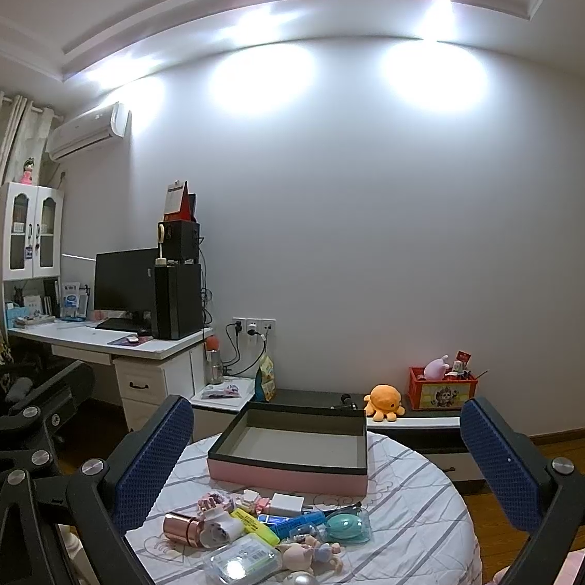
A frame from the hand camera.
to get centred horizontally in the frame, the orange plush located at (384,401) needs to go left.
Distance to the camera of the striped cloth located at (415,574), compared with the orange plush located at (384,401): closer.
Seen from the camera, the offset of the yellow highlighter located at (251,525) from the striped cloth located at (415,574) is 8.6 inches to the left, 1.3 inches up and 3.1 inches forward.
Horizontal move in the image needed to bring the box located at (447,393) to the yellow highlighter located at (251,525): left.
Along the camera's depth axis, the striped cloth located at (415,574) relative to the box located at (447,393) is closer.
